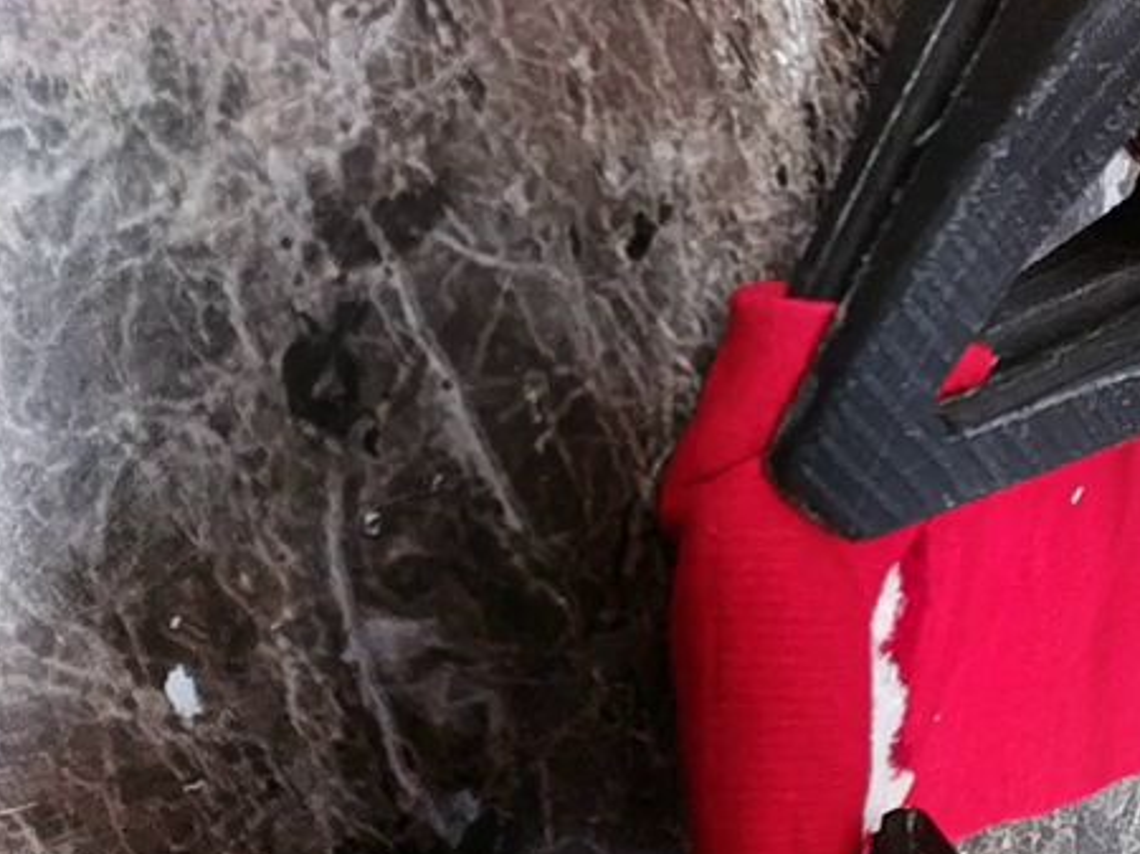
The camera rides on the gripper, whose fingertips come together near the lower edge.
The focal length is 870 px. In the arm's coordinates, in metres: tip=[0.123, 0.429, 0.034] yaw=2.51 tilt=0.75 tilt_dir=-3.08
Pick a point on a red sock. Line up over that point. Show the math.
Red sock: pixel (984, 665)
Spot straight below the gripper: (596, 761)
Offset right in the image ≈ 0.062 m
Offset up in the image ≈ 0.002 m
Image right, in the arm's axes = (cos(yaw), sin(yaw)) = (cos(2.51), sin(2.51)) = (-0.807, 0.590)
Image up, in the arm's axes = (-sin(yaw), cos(yaw)) = (-0.590, -0.807)
Move = offset right × image right + offset up × image up = 0.062 × (-0.807, 0.590) + 0.002 × (-0.590, -0.807) = (-0.051, 0.035) m
Target = tip + move = (0.123, 0.429) + (-0.051, 0.035) = (0.072, 0.464) m
Distance to move = √((-0.051)² + 0.035²) = 0.062 m
Lined up to begin with (within 0.02 m)? 0.062 ≥ 0.02, so no
